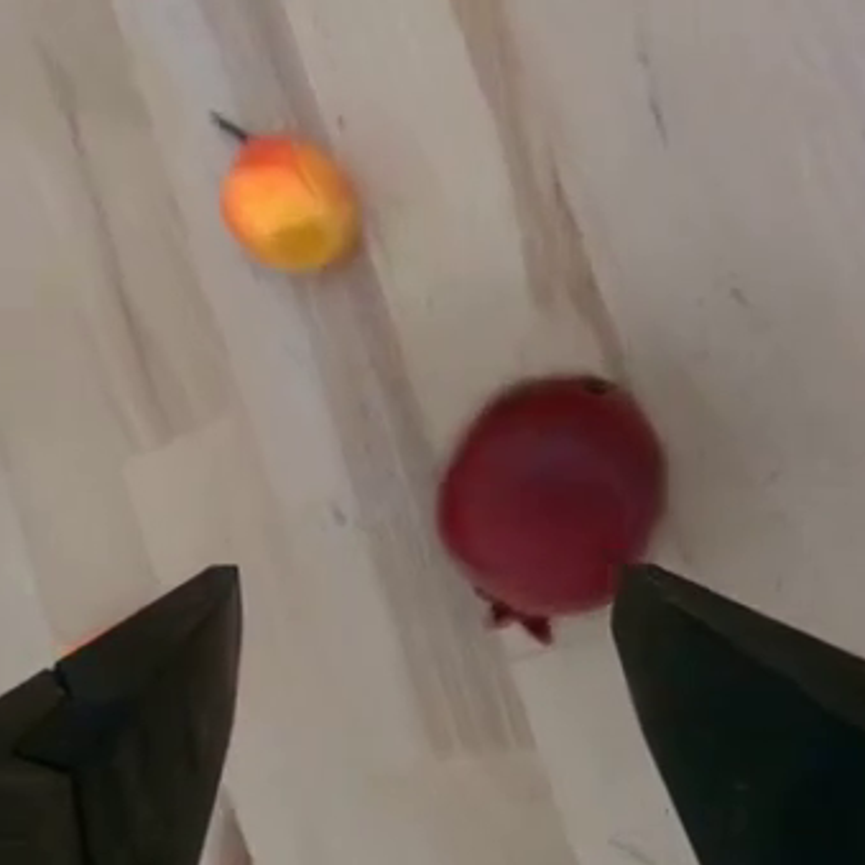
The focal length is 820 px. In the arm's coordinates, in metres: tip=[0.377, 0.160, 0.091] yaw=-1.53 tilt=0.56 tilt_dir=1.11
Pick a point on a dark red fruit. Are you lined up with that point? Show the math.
Dark red fruit: at (554, 478)
Spot straight below the gripper: (524, 537)
Offset right in the picture: about 0.005 m
Offset up in the picture: about 0.011 m
Picture right, in the arm's axes = (cos(yaw), sin(yaw)) = (cos(-1.53), sin(-1.53)) = (0.041, -0.999)
Picture up, in the arm's axes = (-sin(yaw), cos(yaw)) = (0.999, 0.041)
Move = offset right * picture right + offset up * picture up = 0.005 * (0.041, -0.999) + 0.011 * (0.999, 0.041) = (0.011, -0.005) m
Goal = tip + move = (0.377, 0.160) + (0.011, -0.005) = (0.388, 0.155) m
Distance to move = sqrt(0.011^2 + (-0.005)^2) = 0.012 m
Lined up (within 0.02 m)? 0.012 < 0.02, so yes
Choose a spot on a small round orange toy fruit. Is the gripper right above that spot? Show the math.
Small round orange toy fruit: at (287, 195)
Spot straight below the gripper: (524, 537)
Offset right in the picture: about -0.056 m
Offset up in the picture: about 0.068 m
Picture right, in the arm's axes = (cos(yaw), sin(yaw)) = (cos(-1.53), sin(-1.53)) = (0.041, -0.999)
Picture up, in the arm's axes = (-sin(yaw), cos(yaw)) = (0.999, 0.041)
Move = offset right * picture right + offset up * picture up = -0.056 * (0.041, -0.999) + 0.068 * (0.999, 0.041) = (0.066, 0.059) m
Goal = tip + move = (0.377, 0.160) + (0.066, 0.059) = (0.443, 0.219) m
Distance to move = sqrt(0.066^2 + 0.059^2) = 0.089 m
Lined up (within 0.02 m)? 0.089 >= 0.02, so no
